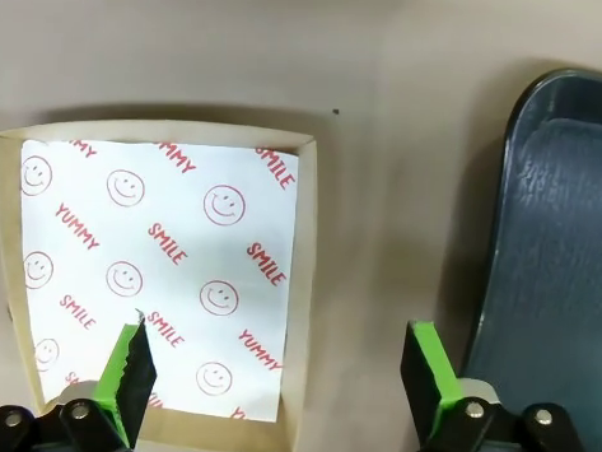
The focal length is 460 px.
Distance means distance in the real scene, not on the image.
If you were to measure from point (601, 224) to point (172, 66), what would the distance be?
8.03 inches

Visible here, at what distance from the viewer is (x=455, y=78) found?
0.17m

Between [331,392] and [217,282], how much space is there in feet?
0.26

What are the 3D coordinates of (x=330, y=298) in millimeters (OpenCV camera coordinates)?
(13, 32, 204)

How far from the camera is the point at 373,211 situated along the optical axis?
0.19m

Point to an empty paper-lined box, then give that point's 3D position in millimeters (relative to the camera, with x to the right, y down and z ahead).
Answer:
(161,273), at (-63, 22, 200)

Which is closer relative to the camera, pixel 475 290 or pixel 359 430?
pixel 475 290

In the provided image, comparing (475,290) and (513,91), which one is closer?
(513,91)

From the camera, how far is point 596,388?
0.692 feet

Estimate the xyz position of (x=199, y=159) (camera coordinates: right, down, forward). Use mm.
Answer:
(-41, -27, 182)

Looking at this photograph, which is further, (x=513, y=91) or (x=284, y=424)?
(x=284, y=424)

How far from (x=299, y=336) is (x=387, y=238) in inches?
2.32

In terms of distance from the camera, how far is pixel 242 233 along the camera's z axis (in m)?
0.19

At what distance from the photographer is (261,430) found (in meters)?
0.21

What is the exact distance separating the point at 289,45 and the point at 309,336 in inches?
4.98

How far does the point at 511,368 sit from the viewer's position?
0.676 ft

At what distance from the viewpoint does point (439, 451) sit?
81mm

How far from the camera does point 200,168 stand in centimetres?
18.4
